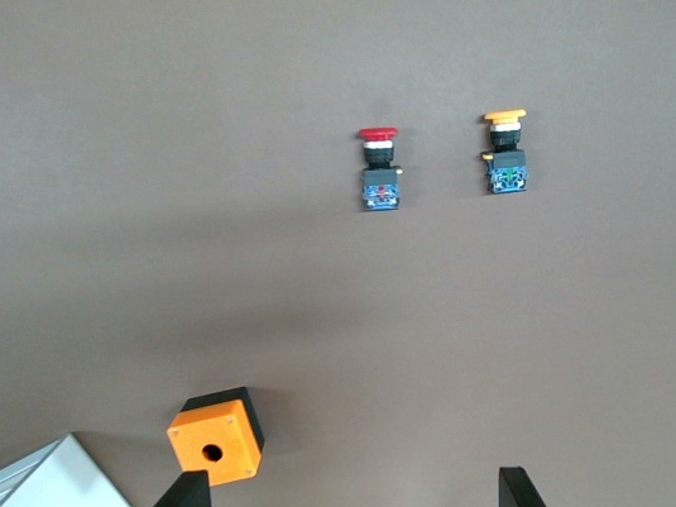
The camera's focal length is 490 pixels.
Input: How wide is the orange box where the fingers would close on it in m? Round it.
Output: 0.09
